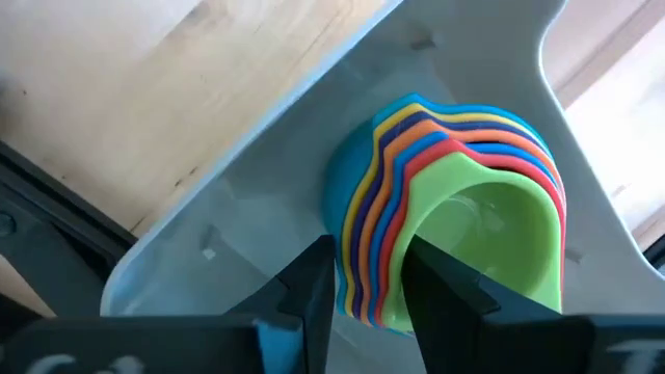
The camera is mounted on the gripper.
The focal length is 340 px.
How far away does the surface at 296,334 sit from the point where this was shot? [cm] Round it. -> Roughly 5 centimetres.
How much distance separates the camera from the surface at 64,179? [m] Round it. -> Roughly 0.16 metres from the viewpoint.
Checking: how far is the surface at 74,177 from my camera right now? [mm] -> Around 157 millimetres.
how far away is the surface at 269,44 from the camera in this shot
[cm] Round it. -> It's 16 centimetres away.
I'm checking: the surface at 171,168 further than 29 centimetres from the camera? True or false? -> False.
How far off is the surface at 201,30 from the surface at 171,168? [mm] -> My estimate is 67 millimetres.
